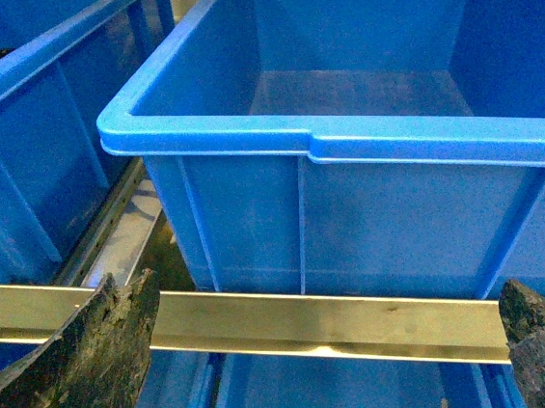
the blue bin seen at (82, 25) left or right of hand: left
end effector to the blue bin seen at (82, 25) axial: 31.1cm
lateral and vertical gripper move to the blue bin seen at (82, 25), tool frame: 21.0cm left, then 3.4cm up
